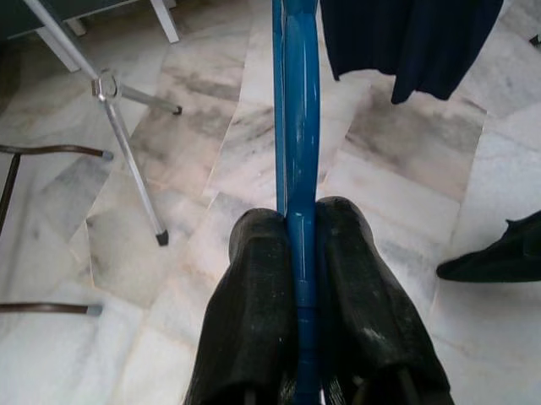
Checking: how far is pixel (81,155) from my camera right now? ~1012 millimetres.
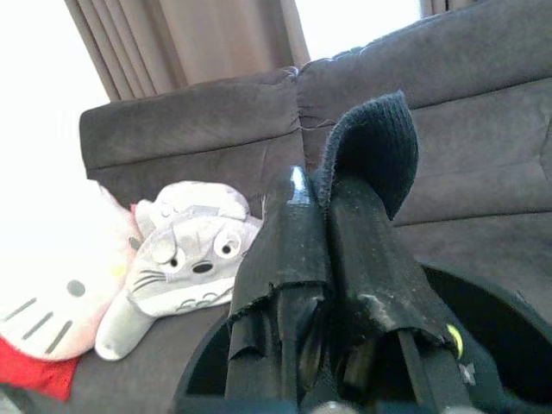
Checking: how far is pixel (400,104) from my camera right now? ~82 millimetres.
